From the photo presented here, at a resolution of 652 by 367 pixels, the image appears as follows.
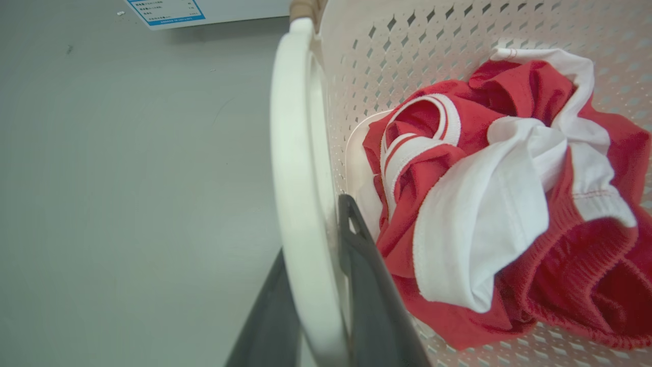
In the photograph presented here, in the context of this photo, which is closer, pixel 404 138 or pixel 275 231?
pixel 404 138

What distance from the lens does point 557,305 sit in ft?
0.413

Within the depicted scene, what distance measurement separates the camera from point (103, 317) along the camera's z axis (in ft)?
0.666

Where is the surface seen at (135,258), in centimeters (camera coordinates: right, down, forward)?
(-17.0, 5.7, 21.3)

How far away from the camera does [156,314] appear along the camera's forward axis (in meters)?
0.206

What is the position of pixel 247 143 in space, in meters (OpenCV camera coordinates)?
(-0.076, -0.048, 0.235)

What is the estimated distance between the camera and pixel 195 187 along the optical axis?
0.226 m

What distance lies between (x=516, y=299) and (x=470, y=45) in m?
0.166

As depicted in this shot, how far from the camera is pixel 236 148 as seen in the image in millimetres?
234

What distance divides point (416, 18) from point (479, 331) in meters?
0.182

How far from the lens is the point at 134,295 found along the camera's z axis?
20.8 centimetres

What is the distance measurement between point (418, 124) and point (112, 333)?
0.296 metres

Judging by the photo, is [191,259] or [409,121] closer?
[409,121]

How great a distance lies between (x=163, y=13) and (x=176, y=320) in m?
0.256

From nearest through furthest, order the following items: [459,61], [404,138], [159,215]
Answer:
[404,138], [459,61], [159,215]

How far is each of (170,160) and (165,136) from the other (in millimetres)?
25

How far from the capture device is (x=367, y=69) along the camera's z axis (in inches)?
6.43

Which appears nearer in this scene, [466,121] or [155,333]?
[466,121]

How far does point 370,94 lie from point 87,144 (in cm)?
27.0

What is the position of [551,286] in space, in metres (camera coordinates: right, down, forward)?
(0.119, 0.049, 0.125)

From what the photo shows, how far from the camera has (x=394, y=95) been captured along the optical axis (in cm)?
18.9

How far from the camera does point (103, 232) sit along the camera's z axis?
0.216m

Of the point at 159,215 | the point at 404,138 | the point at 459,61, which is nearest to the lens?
the point at 404,138
